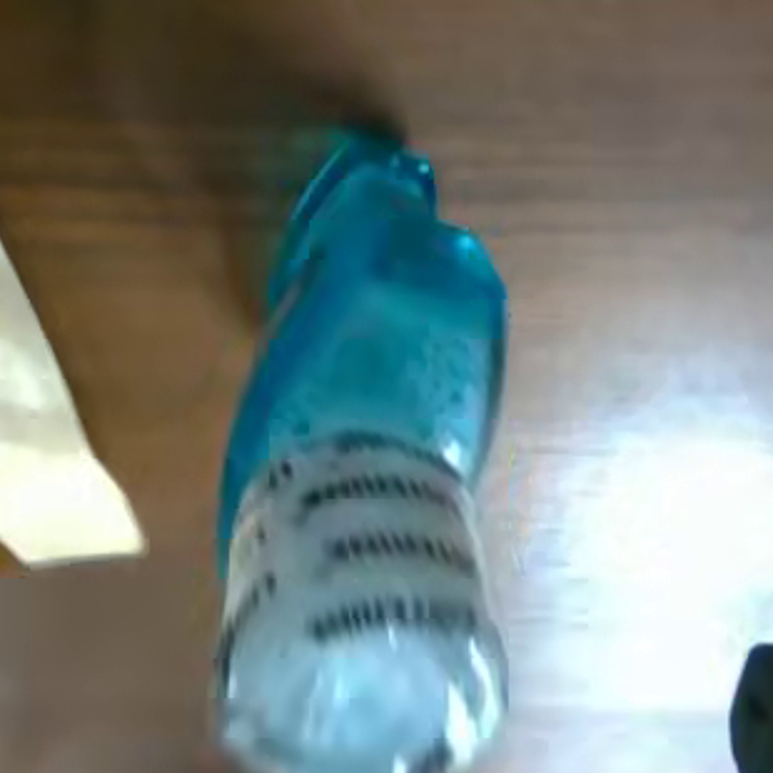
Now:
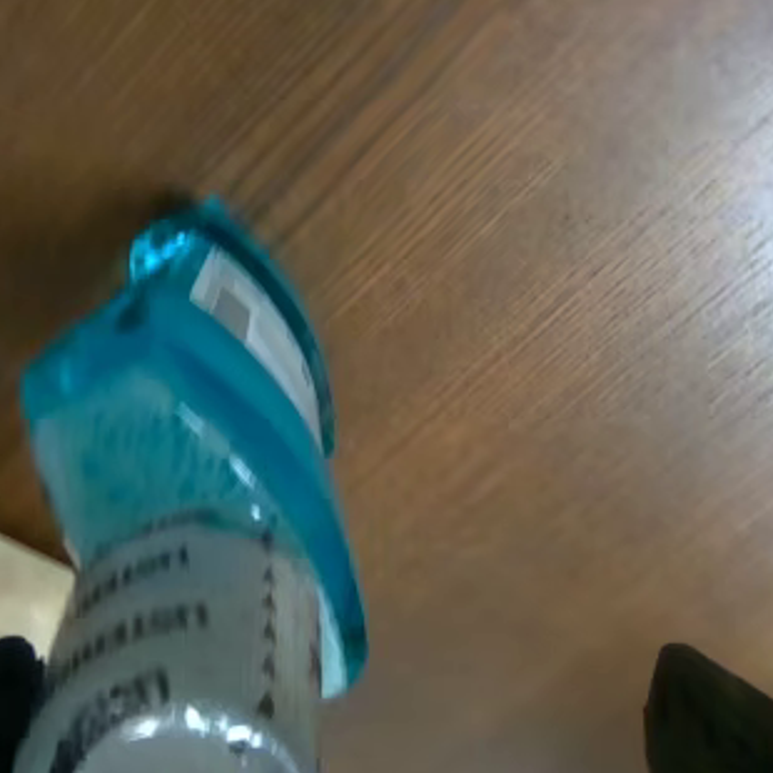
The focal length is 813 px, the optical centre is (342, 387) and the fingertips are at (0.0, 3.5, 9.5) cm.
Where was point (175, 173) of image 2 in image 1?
[412, 110]
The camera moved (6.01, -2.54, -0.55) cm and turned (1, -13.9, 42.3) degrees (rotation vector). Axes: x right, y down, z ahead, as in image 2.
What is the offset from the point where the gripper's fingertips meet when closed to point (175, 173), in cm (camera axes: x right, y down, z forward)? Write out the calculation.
Match in image 1: (412, 110)
Lens distortion: small
Corrected for the turn = (412, 110) rotated by (-1, 13.9, -42.3) degrees = (391, 75)
Parallax in x = 391 − 175 = 216 px
Pixels from centre = 391 − 342 = 49 px
Depth = (focal length × move right − pixels from centre × move ahead) ÷ parallax = (813 × 6.01 − 49 × (-0.55)) ÷ 216 = (4886.13 − (-26.95)) ÷ 216 = 4913.08 ÷ 216 = 22.7 cm
Right of the camera = (x − centre x) × depth ÷ focal length = (175 − 342) × 22.7 ÷ 813 = -4.7 cm
Down from the camera = (y − centre y) × depth ÷ focal length = (173 − 387) × 22.7 ÷ 813 = -6.0 cm
Offset = (right, down, depth) − fingertips = (-4.7, -6.0, 22.7) − (0.0, 3.5, 9.5) = (-4.7, -9.5, 13.2) cm
Between the fingers? no
